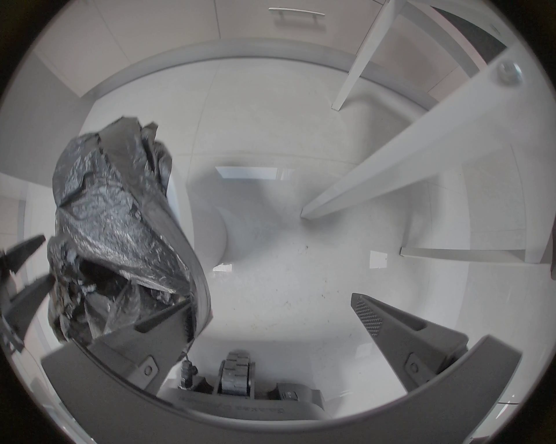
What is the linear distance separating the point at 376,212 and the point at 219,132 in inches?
19.29

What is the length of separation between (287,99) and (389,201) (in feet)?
1.449

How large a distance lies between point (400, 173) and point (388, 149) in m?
0.019

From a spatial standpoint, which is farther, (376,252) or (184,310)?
(376,252)

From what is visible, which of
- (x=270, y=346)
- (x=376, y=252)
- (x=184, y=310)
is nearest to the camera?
(x=184, y=310)

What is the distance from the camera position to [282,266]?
1.131ft

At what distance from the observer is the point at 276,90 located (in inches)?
14.92

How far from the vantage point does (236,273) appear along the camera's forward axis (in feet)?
1.096

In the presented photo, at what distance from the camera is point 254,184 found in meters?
0.352

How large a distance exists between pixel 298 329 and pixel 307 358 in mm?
116

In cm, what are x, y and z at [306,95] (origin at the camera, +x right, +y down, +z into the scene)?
(9.1, -40.8, 38.7)

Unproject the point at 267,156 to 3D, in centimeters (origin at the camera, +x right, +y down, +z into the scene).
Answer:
(-2.7, -16.7, 36.0)

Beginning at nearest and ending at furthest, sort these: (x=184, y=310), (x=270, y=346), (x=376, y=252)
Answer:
(x=184, y=310) < (x=270, y=346) < (x=376, y=252)

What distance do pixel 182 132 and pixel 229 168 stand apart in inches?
7.68

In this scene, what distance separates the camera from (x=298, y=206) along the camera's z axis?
0.359m

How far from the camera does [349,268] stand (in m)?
0.359

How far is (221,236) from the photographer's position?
33.4 centimetres

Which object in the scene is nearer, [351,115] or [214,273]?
[214,273]

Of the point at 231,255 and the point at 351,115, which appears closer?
the point at 231,255

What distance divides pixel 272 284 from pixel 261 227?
140 millimetres

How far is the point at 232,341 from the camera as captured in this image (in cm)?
32.1

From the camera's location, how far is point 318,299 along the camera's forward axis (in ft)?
1.138

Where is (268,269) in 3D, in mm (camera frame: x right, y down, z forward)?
(-23, 111, 341)
